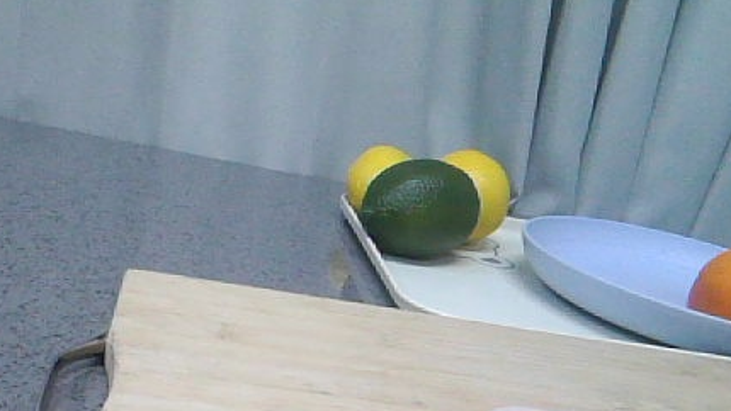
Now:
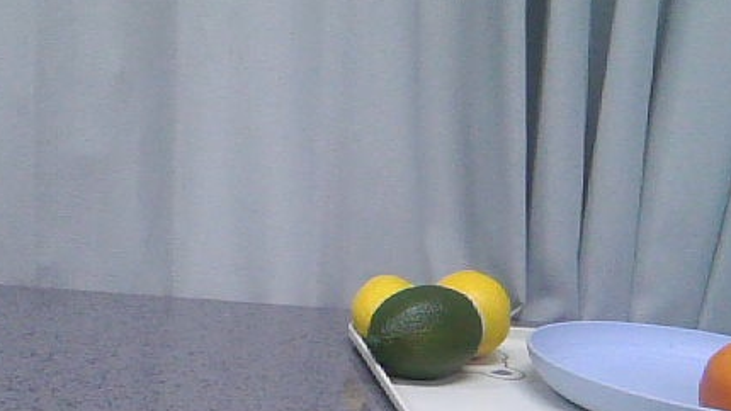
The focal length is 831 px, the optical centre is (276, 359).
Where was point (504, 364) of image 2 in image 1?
[494, 252]
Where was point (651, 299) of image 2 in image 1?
[649, 204]
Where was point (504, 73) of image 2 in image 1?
out of view
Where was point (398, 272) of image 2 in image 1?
[398, 145]
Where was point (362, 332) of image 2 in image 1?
[356, 202]
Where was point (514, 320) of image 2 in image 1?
[509, 210]
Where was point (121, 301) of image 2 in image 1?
[105, 145]
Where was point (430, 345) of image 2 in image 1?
[425, 222]
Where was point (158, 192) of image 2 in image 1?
[154, 30]
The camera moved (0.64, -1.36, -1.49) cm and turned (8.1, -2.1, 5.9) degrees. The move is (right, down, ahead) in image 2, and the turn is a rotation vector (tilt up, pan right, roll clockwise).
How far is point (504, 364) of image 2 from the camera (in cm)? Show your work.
In image 1: (494, 252)
Lens distortion: small
Corrected for the turn = (494, 252) rotated by (-8.1, 2.1, -5.9) degrees = (518, 346)
Shift in y = 346 - 364 = -18 px
Pixels from centre = 346 - 359 = -13 px
Depth = (focal length * move down - pixels from centre * move ahead) / shift = (831 * (-1.36) - (-13) * (-1.49)) / (-18) = (-1130.16 - 19.37) / (-18) = -1149.53 / (-18) = 63.9 cm
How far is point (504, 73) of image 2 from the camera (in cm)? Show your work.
In image 1: out of view, so can't triangulate
Estimated depth ≈ 72.6 cm
